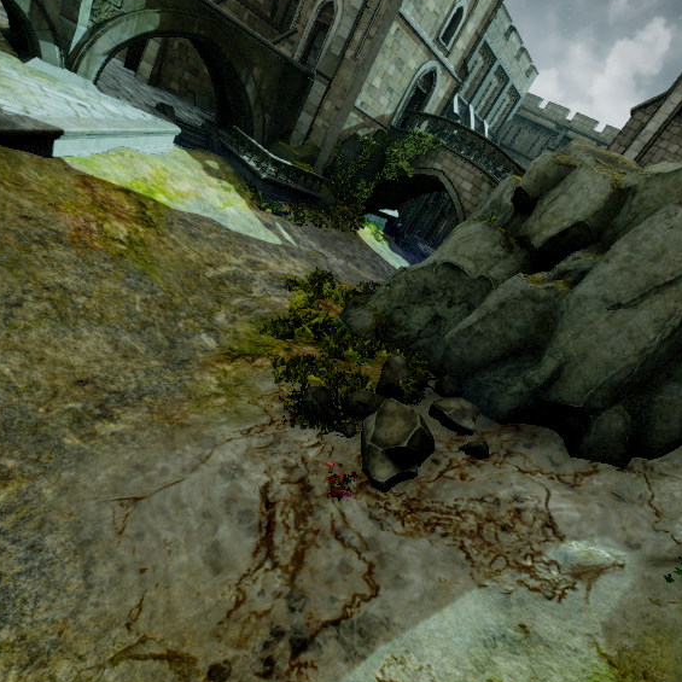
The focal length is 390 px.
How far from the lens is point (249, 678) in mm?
3592

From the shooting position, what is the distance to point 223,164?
18821 mm

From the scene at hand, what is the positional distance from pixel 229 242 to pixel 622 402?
470 inches

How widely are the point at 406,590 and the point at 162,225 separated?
35.6 feet

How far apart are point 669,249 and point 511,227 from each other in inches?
221

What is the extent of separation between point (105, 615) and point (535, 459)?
551 centimetres

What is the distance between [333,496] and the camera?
17.1ft

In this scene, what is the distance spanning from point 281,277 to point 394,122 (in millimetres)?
15429

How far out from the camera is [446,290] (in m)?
10.1

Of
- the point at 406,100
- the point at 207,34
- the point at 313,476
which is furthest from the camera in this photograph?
the point at 406,100

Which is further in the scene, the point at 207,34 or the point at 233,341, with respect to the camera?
the point at 207,34

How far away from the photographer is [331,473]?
5.44 m

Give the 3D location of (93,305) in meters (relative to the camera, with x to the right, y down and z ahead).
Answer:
(-4.68, -0.68, 7.51)

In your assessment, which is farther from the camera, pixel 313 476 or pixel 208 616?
pixel 313 476

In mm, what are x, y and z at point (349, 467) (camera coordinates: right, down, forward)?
(135, 1850, 5734)

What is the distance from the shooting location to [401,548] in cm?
466

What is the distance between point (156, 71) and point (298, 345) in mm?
22722

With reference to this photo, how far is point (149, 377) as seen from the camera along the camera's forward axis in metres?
7.03

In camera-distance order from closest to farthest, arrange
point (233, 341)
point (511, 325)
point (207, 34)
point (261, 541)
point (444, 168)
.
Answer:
point (261, 541)
point (511, 325)
point (233, 341)
point (207, 34)
point (444, 168)

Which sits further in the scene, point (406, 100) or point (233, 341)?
point (406, 100)

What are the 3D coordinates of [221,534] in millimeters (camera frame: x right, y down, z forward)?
(-1407, 2282, 4724)

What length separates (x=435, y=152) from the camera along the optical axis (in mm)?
20895

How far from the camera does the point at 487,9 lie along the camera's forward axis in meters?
21.5
